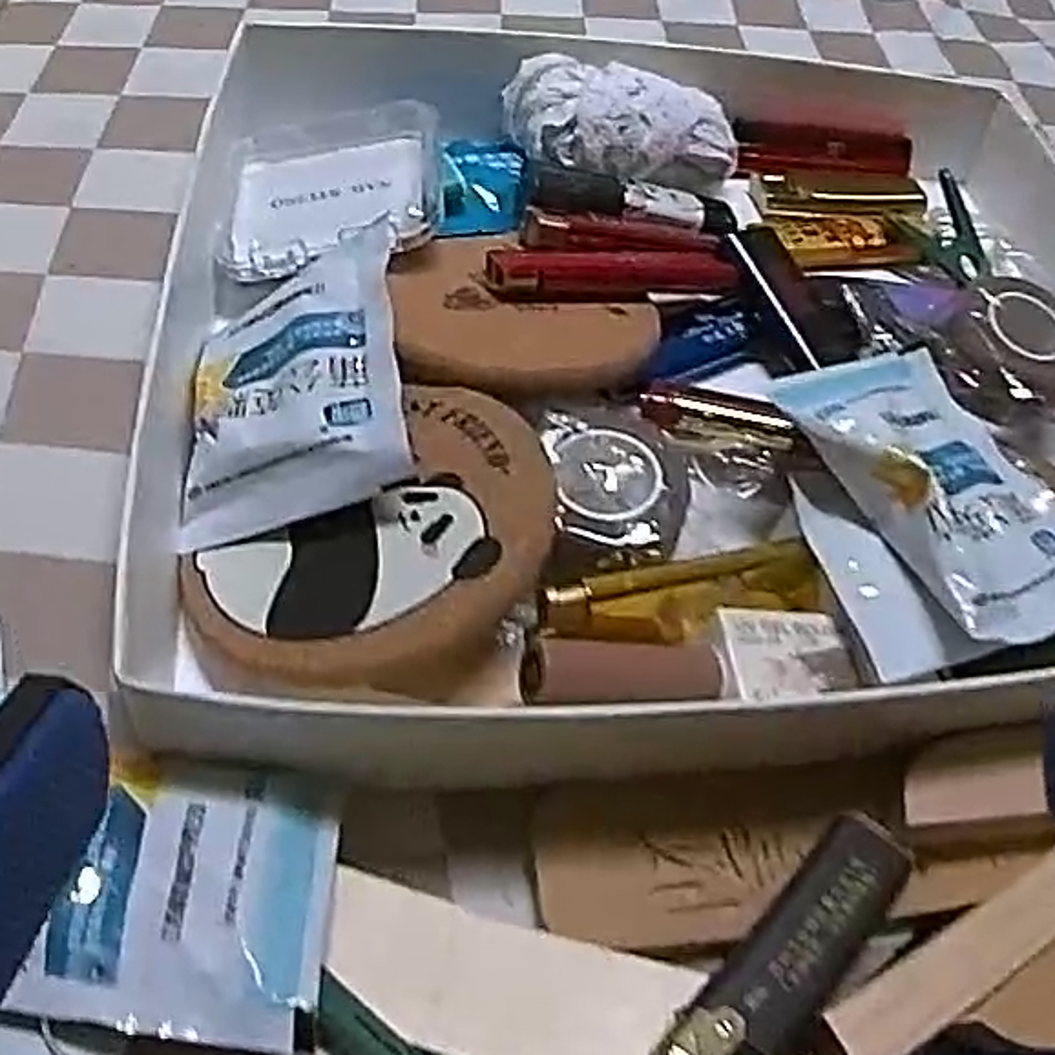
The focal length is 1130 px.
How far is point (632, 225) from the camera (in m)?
0.38
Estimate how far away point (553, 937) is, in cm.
21.3
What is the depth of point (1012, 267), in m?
0.43
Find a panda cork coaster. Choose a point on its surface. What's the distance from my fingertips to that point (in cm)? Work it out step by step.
Where the fingertips would meet: at (566, 660), depth ~ 13.1 cm
Panda cork coaster: at (389, 594), depth ~ 25.0 cm
Forward = object depth - fingertip depth = 25.0 - 13.1 = 11.9 cm
Right of the fingertips ~ -4.0 cm
Down from the fingertips ~ 1.6 cm
Straight-line distance = sqrt(forward**2 + right**2 + down**2) = sqrt(11.9**2 + (-4.0)**2 + 1.6**2) = 12.7 cm
